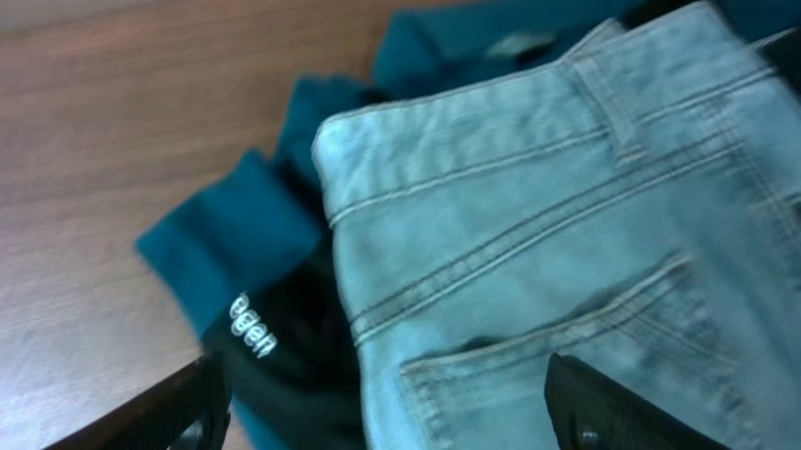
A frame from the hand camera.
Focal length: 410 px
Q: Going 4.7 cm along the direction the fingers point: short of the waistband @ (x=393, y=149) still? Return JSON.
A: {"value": true}
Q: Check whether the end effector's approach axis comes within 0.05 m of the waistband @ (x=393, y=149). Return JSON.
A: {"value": true}
